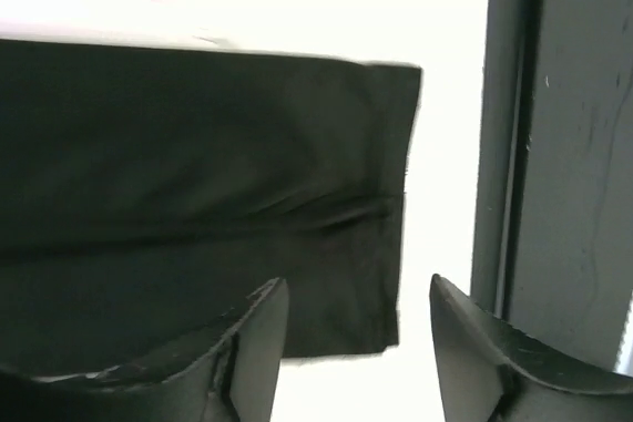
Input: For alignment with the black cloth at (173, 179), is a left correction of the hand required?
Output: Yes
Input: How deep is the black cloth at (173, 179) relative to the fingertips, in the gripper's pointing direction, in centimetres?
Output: ~10.6 cm
